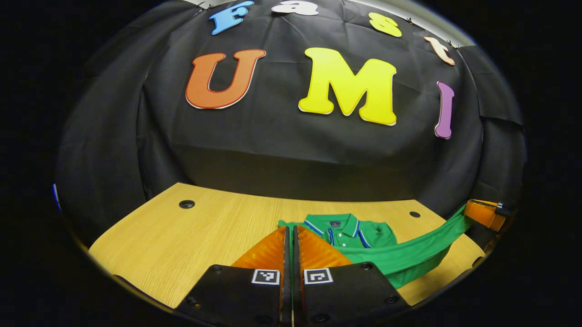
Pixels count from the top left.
For the log: distance between the green shirt at pixel (350, 229) and point (348, 146)? No need to be exact. Use a full sentence.
Answer: distance from the green shirt at pixel (350, 229) to point (348, 146) is roughly 27 cm
Give an estimate of the distance between point (304, 98) and the wooden table at pixel (191, 231). No need to be exact. Use a full sentence.
Answer: The real-world distance between point (304, 98) and the wooden table at pixel (191, 231) is approximately 49 cm.
The green shirt at pixel (350, 229) nearer to the lens than the wooden table at pixel (191, 231)? (yes/no)
Answer: No
From where the camera is, is point (330, 270) the more distant one compared to point (183, 145)? (yes/no)
Answer: No
how far is point (183, 145) from point (330, 270) in real life
No need to be exact. Use a full sentence.
Answer: Measured in 3D, the distance from point (330, 270) to point (183, 145) is 53 cm.
